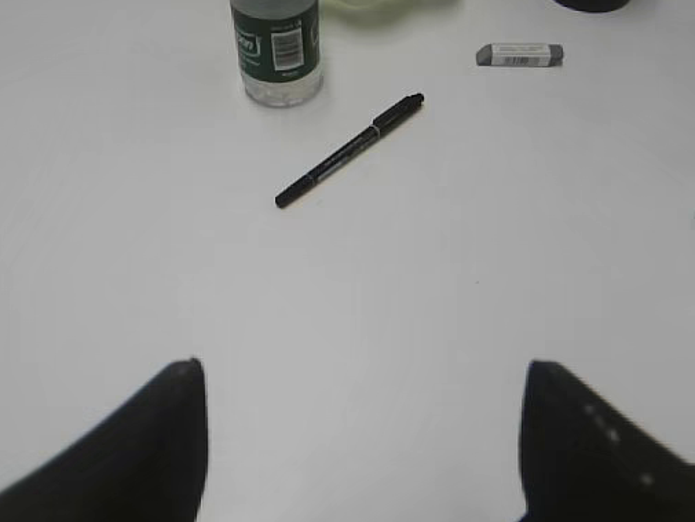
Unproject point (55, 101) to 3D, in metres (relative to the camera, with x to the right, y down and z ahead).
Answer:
(-0.215, -0.118, 0.497)

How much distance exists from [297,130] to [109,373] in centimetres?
21.0

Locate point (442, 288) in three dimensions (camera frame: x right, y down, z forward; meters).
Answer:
(0.057, 0.017, 0.409)

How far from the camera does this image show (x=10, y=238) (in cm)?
42.8

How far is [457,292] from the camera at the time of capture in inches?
16.08

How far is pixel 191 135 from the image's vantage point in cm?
47.8

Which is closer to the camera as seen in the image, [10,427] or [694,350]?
[10,427]

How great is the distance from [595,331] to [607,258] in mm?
54

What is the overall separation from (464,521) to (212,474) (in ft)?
0.416

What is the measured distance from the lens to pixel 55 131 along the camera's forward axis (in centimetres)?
48.0

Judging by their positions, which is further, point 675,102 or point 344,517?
point 675,102

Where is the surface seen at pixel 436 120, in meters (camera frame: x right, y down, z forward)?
(0.065, -0.102, 0.487)

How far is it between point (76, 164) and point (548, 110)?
0.337 metres

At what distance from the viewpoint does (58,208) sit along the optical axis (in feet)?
1.448

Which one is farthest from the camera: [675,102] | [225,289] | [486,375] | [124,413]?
[675,102]

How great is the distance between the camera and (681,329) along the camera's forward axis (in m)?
0.396

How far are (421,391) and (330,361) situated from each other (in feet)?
0.173

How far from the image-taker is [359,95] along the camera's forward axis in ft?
1.644

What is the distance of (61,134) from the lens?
0.478m

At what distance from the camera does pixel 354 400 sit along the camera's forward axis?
1.218 feet

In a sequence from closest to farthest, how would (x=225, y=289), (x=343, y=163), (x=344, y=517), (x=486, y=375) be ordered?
(x=344, y=517) < (x=486, y=375) < (x=225, y=289) < (x=343, y=163)

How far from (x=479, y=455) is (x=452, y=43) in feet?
1.074

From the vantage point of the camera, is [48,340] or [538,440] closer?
[538,440]
